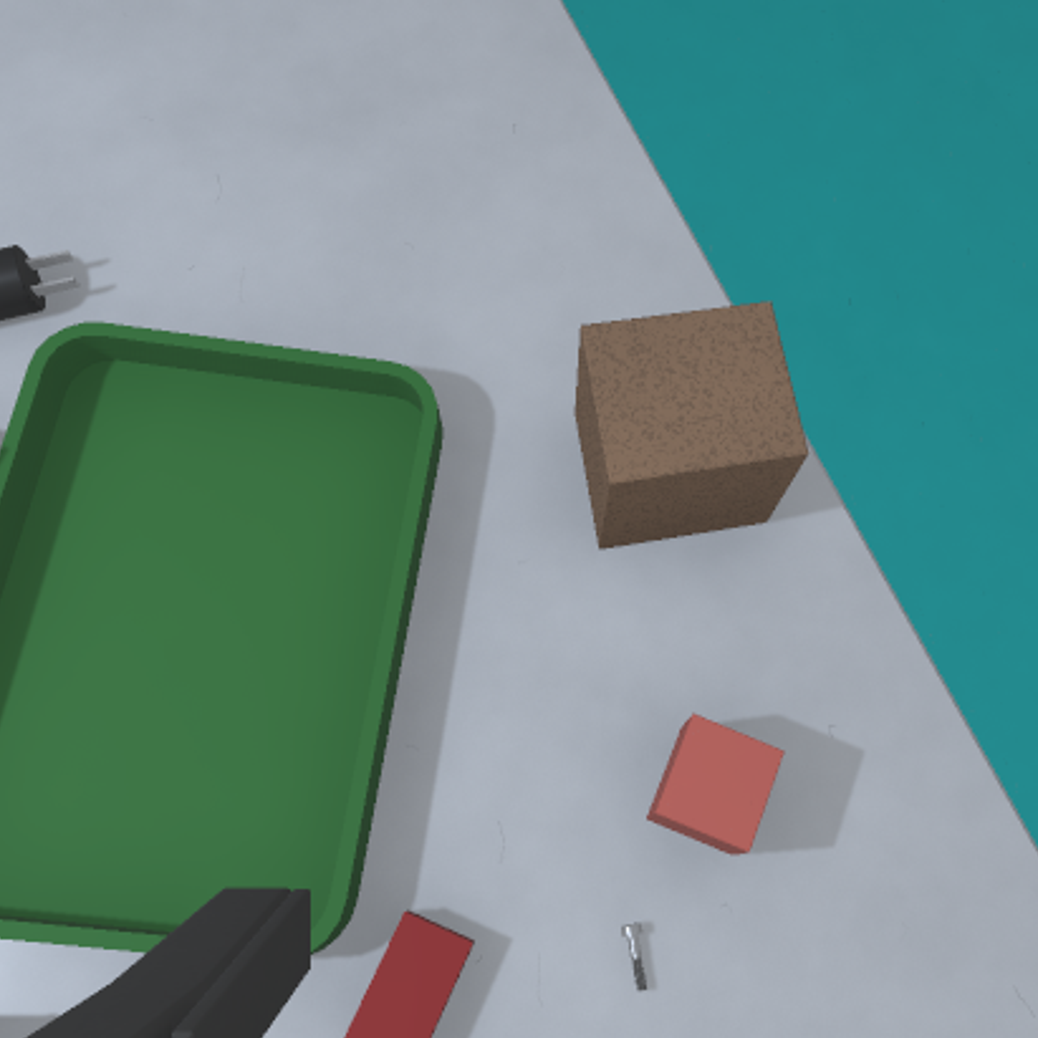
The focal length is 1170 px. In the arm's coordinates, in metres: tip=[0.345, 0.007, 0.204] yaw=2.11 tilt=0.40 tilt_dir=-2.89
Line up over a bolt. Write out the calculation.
Bolt: pixel (635, 950)
Where the gripper would land: (595, 902)
Error right in the picture ≈ 0.014 m
Error up in the picture ≈ -0.017 m
Picture right, in the arm's axes = (cos(yaw), sin(yaw)) = (cos(2.11), sin(2.11)) = (-0.513, 0.858)
Picture up, in the arm's axes = (-sin(yaw), cos(yaw)) = (-0.858, -0.513)
Move = error right · picture right + error up · picture up = 0.014 · (-0.513, 0.858) + (-0.017) · (-0.858, -0.513) = (0.007, 0.021) m
New position = tip + move = (0.345, 0.007) + (0.007, 0.021) = (0.352, 0.028) m
Length of the move = √(0.007² + 0.021²) = 0.022 m
Lined up already (within 0.02 m)? 0.022 ≥ 0.02, so no
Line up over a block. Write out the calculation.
Block: pixel (715, 786)
Where the gripper would land: (595, 902)
Error right in the picture ≈ 0.039 m
Error up in the picture ≈ 0.038 m
Picture right, in the arm's axes = (cos(yaw), sin(yaw)) = (cos(2.11), sin(2.11)) = (-0.513, 0.858)
Picture up, in the arm's axes = (-sin(yaw), cos(yaw)) = (-0.858, -0.513)
Move = error right · picture right + error up · picture up = 0.039 · (-0.513, 0.858) + 0.038 · (-0.858, -0.513) = (-0.053, 0.014) m
New position = tip + move = (0.345, 0.007) + (-0.053, 0.014) = (0.292, 0.021) m
Length of the move = √((-0.053)² + 0.014²) = 0.055 m
Lined up already (within 0.02 m)? 0.055 ≥ 0.02, so no
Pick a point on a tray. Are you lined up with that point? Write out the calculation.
Tray: pixel (165, 645)
Where the gripper would land: (595, 902)
Error right in the picture ≈ -0.164 m
Error up in the picture ≈ 0.090 m
Picture right, in the arm's axes = (cos(yaw), sin(yaw)) = (cos(2.11), sin(2.11)) = (-0.513, 0.858)
Picture up, in the arm's axes = (-sin(yaw), cos(yaw)) = (-0.858, -0.513)
Move = error right · picture right + error up · picture up = -0.164 · (-0.513, 0.858) + 0.090 · (-0.858, -0.513) = (0.007, -0.187) m
New position = tip + move = (0.345, 0.007) + (0.007, -0.187) = (0.352, -0.180) m
Length of the move = √(0.007² + (-0.187)²) = 0.187 m
Lined up (within 0.02 m)? 0.187 ≥ 0.02, so no
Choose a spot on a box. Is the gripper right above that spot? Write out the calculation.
Box: pixel (685, 423)
Where the gripper would land: (595, 902)
Error right in the picture ≈ 0.023 m
Error up in the picture ≈ 0.156 m
Picture right, in the arm's axes = (cos(yaw), sin(yaw)) = (cos(2.11), sin(2.11)) = (-0.513, 0.858)
Picture up, in the arm's axes = (-sin(yaw), cos(yaw)) = (-0.858, -0.513)
Move = error right · picture right + error up · picture up = 0.023 · (-0.513, 0.858) + 0.156 · (-0.858, -0.513) = (-0.146, -0.060) m
New position = tip + move = (0.345, 0.007) + (-0.146, -0.060) = (0.199, -0.053) m
Length of the move = √((-0.146)² + (-0.060)²) = 0.158 m
Lined up (within 0.02 m)? 0.158 ≥ 0.02, so no
